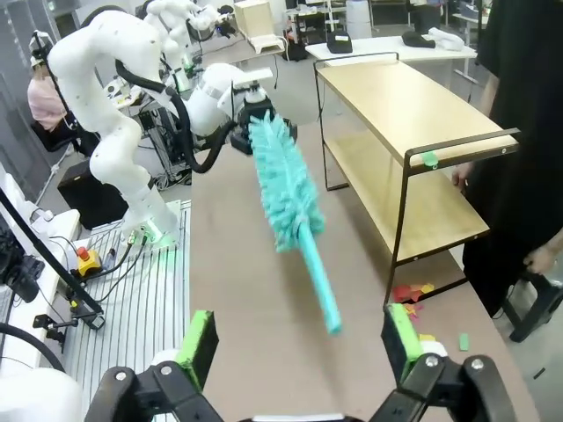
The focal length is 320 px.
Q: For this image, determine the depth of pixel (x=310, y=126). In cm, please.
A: It's about 111.2 cm away.
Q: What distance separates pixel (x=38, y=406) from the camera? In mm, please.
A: About 271 mm.
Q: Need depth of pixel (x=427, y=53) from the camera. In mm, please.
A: Estimated at 1481 mm.
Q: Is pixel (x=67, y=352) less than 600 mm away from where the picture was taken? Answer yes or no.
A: No.
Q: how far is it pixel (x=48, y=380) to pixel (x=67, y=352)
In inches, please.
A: Roughly 24.5 in.
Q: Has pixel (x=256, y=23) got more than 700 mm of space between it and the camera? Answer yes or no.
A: Yes.
